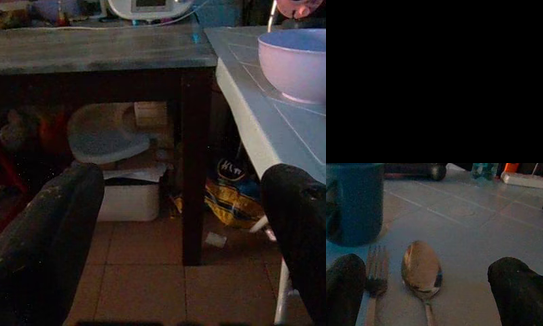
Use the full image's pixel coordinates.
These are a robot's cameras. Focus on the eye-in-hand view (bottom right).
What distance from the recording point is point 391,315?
15.2 centimetres

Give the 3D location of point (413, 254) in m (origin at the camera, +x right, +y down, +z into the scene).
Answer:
(-0.020, 0.010, 0.203)

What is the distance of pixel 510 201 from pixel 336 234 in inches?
13.76

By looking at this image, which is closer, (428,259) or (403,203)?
(428,259)

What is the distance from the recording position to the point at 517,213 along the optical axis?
1.270 feet

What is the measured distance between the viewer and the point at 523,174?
63.7 cm

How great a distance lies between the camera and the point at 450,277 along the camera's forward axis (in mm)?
201

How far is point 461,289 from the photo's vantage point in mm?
188

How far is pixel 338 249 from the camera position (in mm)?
212

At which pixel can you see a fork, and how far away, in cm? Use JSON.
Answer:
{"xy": [369, 305], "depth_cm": 15.3}

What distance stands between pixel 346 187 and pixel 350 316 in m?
0.143

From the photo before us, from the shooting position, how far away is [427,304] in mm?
167

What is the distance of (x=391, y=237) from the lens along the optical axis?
255 millimetres

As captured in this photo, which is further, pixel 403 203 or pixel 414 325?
pixel 403 203

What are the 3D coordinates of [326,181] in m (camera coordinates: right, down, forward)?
(-0.091, -0.053, 0.177)

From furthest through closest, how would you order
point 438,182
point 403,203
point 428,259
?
point 438,182 > point 403,203 > point 428,259

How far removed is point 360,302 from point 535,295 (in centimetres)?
6.7

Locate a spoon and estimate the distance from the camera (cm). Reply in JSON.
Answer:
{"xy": [422, 271], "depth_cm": 18.6}

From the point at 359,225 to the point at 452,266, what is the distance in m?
0.100
